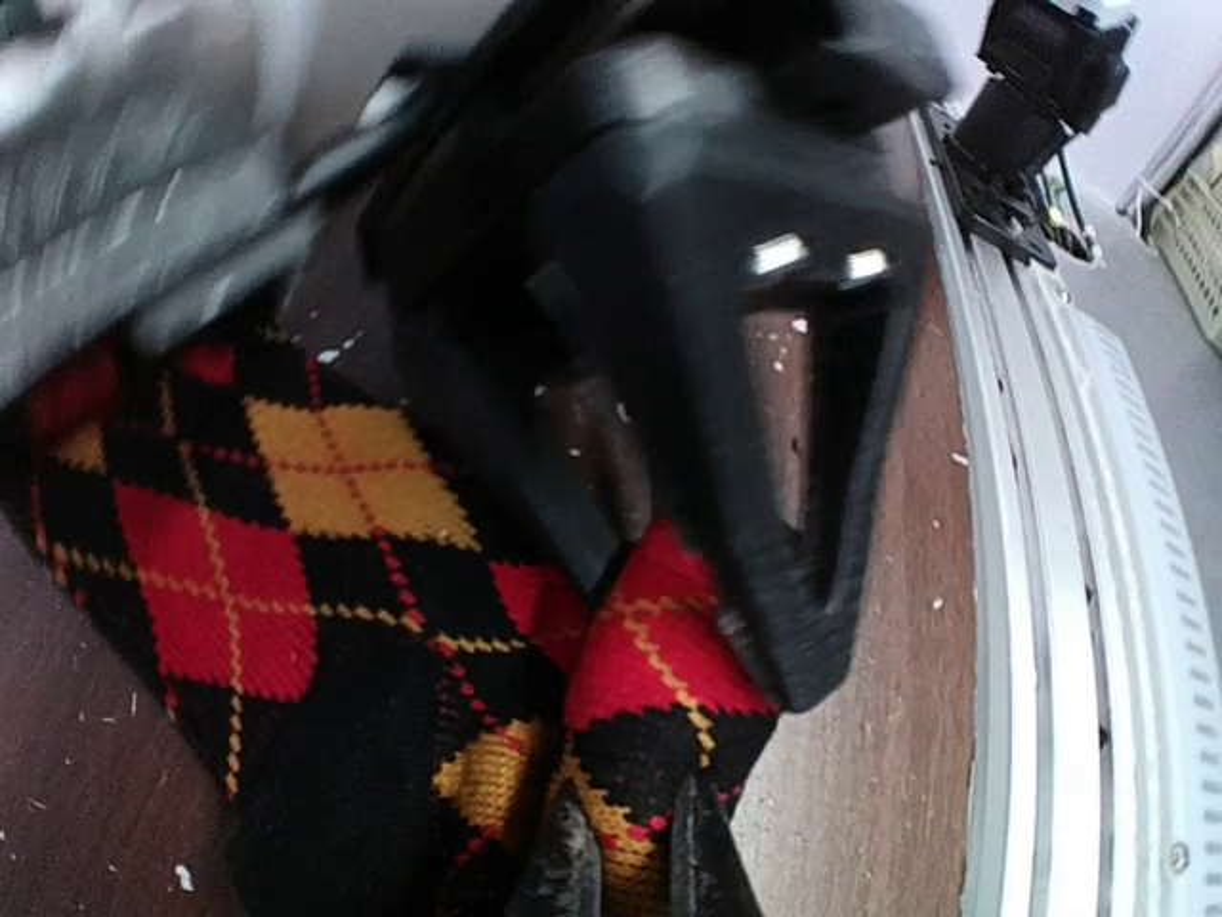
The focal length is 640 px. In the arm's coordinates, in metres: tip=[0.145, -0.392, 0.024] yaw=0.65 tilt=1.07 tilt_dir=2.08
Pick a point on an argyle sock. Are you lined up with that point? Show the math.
Argyle sock: at (379, 667)
Going straight down, the gripper lands at: (634, 804)
Error right in the picture ~ -0.044 m
Error up in the picture ~ 0.021 m
Picture right, in the arm's axes = (cos(yaw), sin(yaw)) = (cos(0.65), sin(0.65)) = (0.796, 0.605)
Picture up, in the arm's axes = (-sin(yaw), cos(yaw)) = (-0.605, 0.796)
Move = error right * picture right + error up * picture up = -0.044 * (0.796, 0.605) + 0.021 * (-0.605, 0.796) = (-0.048, -0.010) m
Target = tip + move = (0.145, -0.392) + (-0.048, -0.010) = (0.097, -0.402) m
Length of the move = sqrt((-0.048)**2 + (-0.010)**2) = 0.049 m
Lined up (within 0.02 m)? 0.049 >= 0.02, so no
